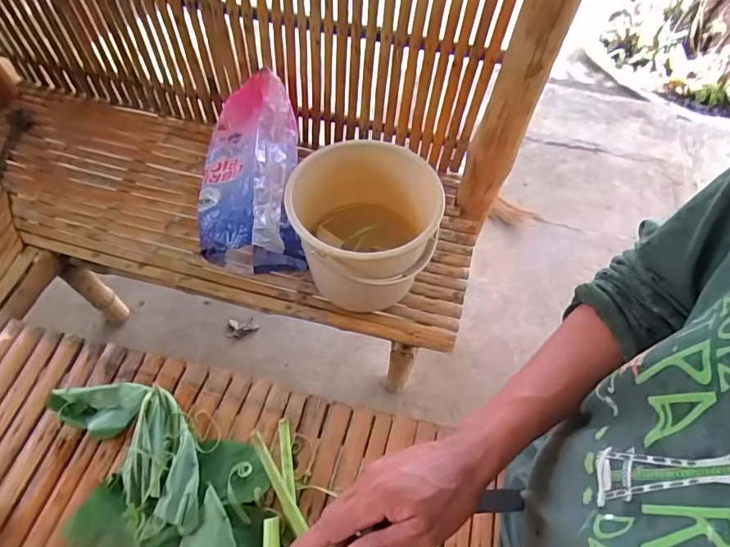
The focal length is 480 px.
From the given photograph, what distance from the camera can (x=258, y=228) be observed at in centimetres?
104.8

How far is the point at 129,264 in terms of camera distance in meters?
1.185

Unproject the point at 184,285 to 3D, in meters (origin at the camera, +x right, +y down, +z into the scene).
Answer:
(-0.432, 0.029, 1.170)

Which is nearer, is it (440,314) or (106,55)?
(440,314)

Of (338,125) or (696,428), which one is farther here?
(338,125)

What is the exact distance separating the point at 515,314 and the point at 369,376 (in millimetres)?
544

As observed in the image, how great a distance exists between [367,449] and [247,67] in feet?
3.345

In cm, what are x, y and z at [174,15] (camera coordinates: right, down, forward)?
(-45.8, -62.2, 117.5)

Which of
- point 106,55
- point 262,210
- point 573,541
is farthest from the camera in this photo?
point 106,55

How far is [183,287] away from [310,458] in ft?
2.242

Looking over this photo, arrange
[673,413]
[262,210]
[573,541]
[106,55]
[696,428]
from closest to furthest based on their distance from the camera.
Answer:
[696,428], [673,413], [573,541], [262,210], [106,55]

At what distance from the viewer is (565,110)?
2562 mm

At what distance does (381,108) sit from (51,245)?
898 millimetres

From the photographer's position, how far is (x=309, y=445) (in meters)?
0.644

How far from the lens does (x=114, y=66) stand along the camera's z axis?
1353mm

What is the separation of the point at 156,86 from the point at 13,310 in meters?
0.698

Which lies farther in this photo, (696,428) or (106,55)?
(106,55)

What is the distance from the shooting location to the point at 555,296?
166.1cm

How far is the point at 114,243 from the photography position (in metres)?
1.217

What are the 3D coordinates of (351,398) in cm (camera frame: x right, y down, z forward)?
(-4.2, 38.8, 149.8)

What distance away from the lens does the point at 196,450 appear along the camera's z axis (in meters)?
0.619

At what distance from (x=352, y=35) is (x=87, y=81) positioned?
0.812m

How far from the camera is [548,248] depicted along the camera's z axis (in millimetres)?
1803
